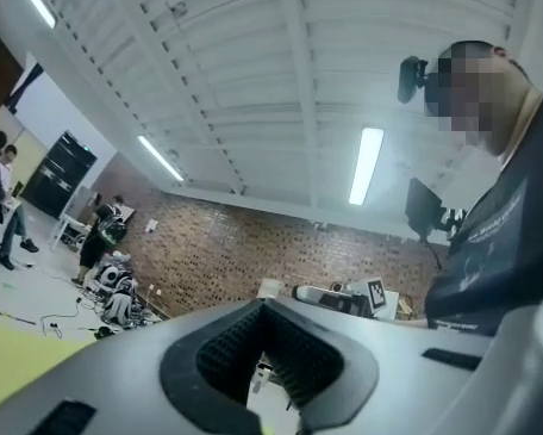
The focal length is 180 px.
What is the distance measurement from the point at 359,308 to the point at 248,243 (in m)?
2.897

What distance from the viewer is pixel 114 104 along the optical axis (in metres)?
2.235

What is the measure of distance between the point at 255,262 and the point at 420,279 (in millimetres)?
2599

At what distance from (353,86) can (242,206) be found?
8.928 ft

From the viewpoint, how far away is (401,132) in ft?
5.301

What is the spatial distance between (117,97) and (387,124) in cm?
409.7

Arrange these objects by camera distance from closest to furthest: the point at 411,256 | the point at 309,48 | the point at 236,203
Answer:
1. the point at 309,48
2. the point at 411,256
3. the point at 236,203

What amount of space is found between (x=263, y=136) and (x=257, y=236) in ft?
5.472

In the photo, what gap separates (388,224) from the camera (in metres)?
2.721

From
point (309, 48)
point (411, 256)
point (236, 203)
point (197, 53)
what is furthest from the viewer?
point (236, 203)

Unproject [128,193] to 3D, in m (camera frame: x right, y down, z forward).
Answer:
(-4.585, -0.740, 4.776)

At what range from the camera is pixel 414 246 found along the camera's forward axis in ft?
8.086

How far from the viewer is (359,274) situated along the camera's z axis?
2.494 m

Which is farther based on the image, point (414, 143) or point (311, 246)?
point (311, 246)

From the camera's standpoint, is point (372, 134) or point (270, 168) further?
point (270, 168)

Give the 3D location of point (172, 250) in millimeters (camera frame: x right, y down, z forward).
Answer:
(-2047, 707, 3400)

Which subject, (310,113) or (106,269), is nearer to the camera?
(310,113)

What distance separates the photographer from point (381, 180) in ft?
7.640

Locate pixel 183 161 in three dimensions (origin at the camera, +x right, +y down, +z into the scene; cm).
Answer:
(-189.3, -121.5, 355.1)

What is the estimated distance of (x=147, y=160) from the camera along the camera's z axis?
3507 millimetres

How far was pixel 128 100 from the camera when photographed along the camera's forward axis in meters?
2.218

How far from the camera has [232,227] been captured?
3.352 metres

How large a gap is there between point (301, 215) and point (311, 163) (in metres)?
1.113
